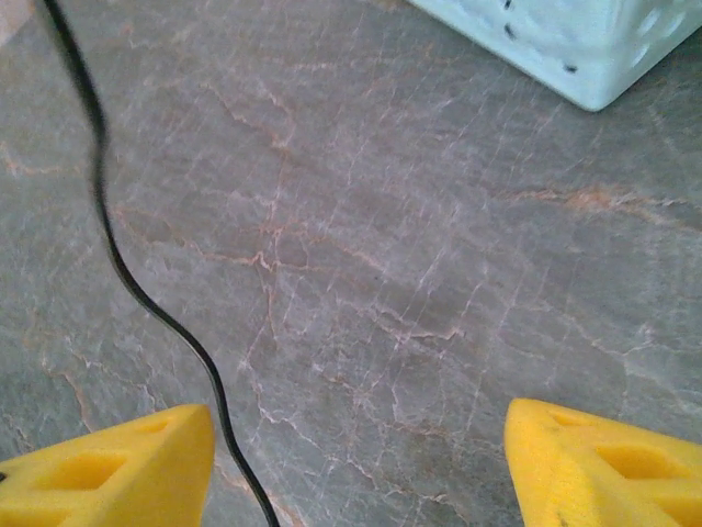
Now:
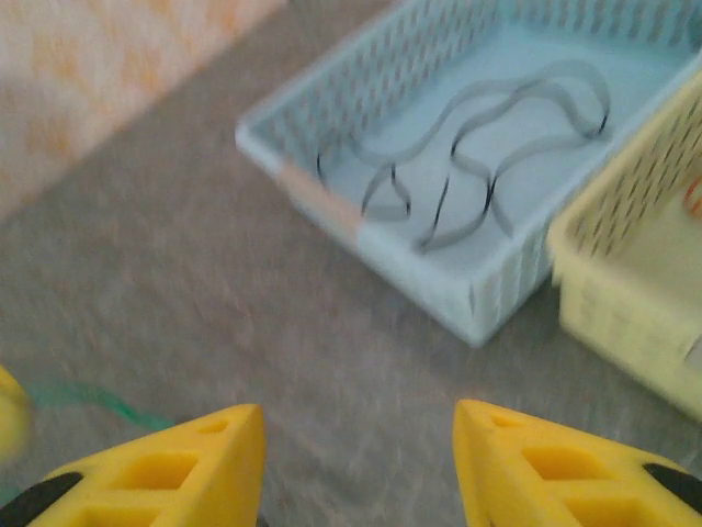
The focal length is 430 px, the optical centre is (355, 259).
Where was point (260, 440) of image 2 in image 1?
on the gripper
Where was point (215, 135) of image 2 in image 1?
out of view
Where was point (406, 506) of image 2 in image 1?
[493, 327]
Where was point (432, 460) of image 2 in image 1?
[532, 274]
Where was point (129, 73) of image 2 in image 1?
out of view
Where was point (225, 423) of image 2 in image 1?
on the gripper
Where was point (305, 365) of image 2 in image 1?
[361, 164]
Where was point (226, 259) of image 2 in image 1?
[259, 48]
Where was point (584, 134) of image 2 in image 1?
out of view
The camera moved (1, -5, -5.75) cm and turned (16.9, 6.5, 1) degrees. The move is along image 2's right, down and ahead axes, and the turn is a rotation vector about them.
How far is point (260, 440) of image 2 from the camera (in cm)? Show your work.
Same point in image 1: it moves with the camera, so can't triangulate
Depth by eye ≈ 9.1 cm
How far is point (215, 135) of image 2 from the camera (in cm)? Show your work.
Same point in image 1: out of view, so can't triangulate
Depth by eye ≈ 46.6 cm
